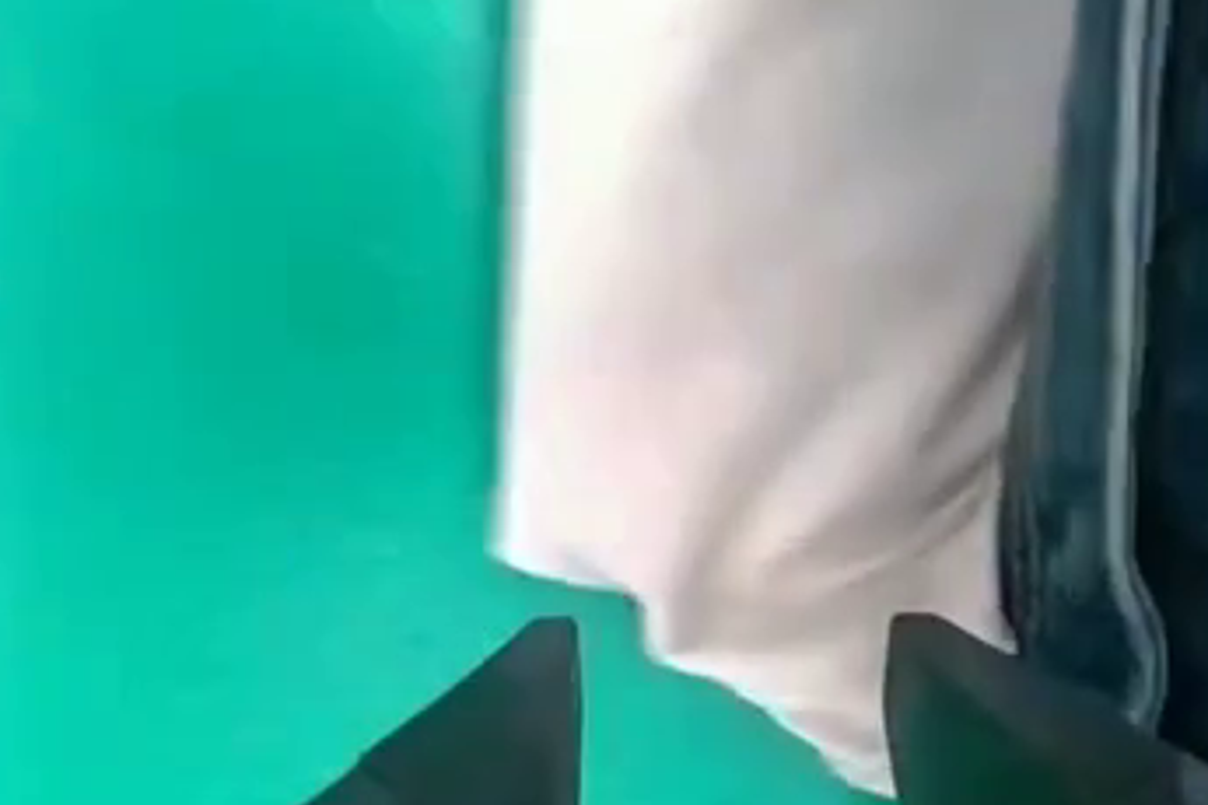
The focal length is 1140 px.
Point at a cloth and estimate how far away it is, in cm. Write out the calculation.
Position in the image: (800, 26)
Endpoints: (514, 309), (1018, 332)
Size in the image = √((1018 - 514)² + (332 - 309)²) = 505 px
True size ≈ 6.9 cm
Distance = focal length × true size / size in the image = 1140 × 6.9 / 505 = 15.6 cm
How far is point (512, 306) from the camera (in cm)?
15.1
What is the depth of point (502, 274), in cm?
15.0
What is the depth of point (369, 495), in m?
0.155
